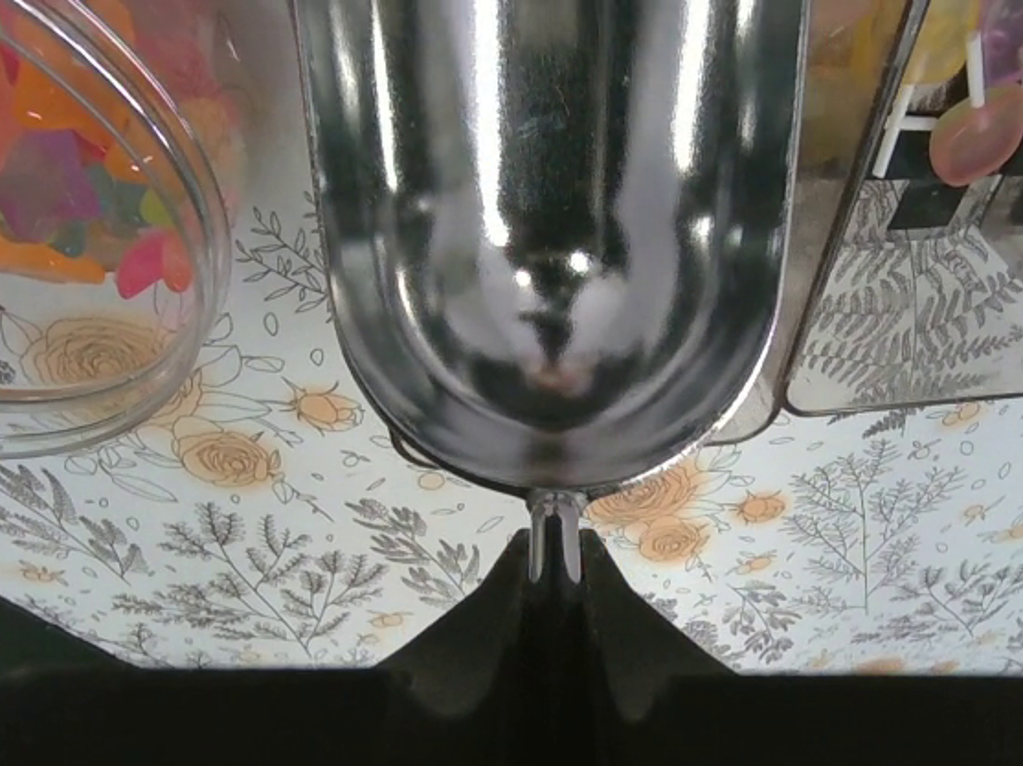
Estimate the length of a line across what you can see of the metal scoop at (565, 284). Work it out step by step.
True size ≈ 7.2 cm
Edge pixels: (331, 284), (779, 284)
Size in pixels = 779 - 331 = 448 px
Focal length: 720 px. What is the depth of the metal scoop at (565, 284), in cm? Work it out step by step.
Depth = focal length × true size / size in pixels = 720 × 7.2 / 448 = 11.6 cm
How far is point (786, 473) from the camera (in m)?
0.275
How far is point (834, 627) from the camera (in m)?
0.394
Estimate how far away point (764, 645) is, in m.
0.398
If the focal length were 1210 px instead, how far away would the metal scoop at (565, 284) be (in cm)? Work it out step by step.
Depth = focal length × true size / size in pixels = 1210 × 7.2 / 448 = 19.4 cm
